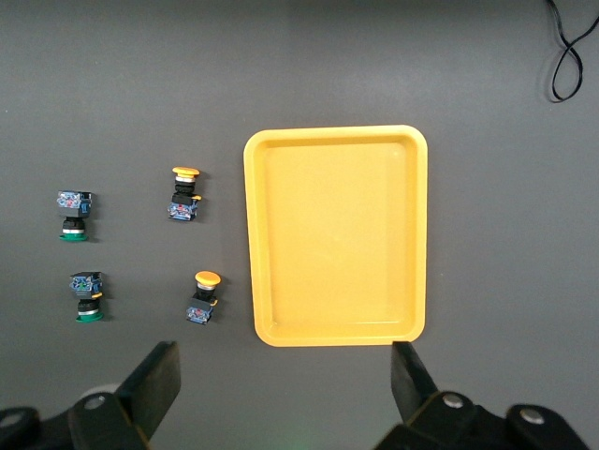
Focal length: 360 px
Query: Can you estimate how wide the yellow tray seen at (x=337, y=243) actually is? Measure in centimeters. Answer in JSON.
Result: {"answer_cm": 26.4}
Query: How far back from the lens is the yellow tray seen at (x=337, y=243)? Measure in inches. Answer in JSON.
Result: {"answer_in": 22.4}
